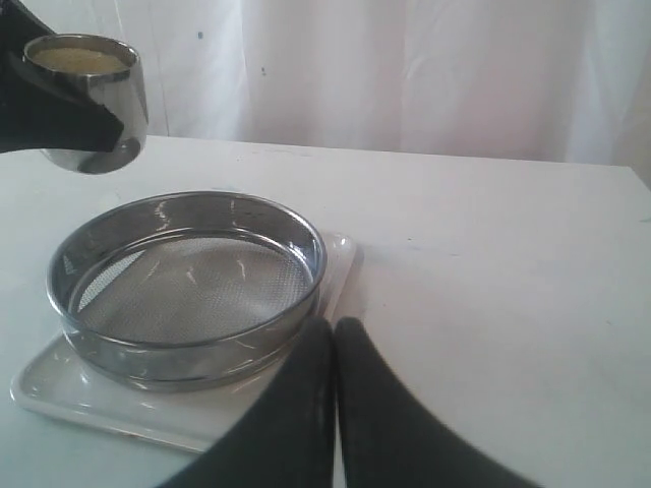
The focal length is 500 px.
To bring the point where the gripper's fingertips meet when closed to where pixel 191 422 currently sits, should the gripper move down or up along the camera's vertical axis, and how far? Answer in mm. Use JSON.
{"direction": "down", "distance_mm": 90}

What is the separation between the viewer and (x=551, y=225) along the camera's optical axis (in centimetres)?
52.9

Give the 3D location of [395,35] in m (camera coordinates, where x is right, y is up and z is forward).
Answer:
(0.097, 0.259, 0.690)

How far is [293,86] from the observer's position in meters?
0.756

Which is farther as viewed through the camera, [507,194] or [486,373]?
[507,194]

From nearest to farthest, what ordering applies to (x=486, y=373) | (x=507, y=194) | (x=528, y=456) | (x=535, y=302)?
(x=528, y=456), (x=486, y=373), (x=535, y=302), (x=507, y=194)

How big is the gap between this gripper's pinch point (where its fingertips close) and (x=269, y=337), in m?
0.220

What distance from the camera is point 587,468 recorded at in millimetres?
288

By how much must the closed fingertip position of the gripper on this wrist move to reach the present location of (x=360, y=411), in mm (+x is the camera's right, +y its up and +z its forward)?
(4, 5, -42)

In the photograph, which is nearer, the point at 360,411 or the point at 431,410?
the point at 360,411

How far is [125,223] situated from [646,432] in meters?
0.411

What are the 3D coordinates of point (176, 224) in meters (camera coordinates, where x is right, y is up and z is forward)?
(-0.137, 0.000, 0.464)

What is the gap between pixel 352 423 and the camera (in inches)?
2.99

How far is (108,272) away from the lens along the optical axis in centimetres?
42.2

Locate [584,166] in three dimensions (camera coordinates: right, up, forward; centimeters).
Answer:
(34.0, 7.6, 66.1)

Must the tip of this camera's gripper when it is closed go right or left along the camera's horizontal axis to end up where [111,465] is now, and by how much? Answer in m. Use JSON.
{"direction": "left", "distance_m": 0.124}

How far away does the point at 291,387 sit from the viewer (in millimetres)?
86

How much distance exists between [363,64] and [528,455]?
1.837ft

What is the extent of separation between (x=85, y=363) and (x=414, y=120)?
0.545 meters

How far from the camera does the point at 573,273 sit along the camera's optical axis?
453mm

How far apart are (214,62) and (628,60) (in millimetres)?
569

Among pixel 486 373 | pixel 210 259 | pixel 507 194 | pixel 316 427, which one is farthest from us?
pixel 507 194

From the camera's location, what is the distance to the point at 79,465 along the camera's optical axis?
29.0cm

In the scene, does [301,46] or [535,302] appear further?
[301,46]

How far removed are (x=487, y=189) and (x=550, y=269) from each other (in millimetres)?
167

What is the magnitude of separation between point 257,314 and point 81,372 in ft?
0.415

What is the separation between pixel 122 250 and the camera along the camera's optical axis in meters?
0.439
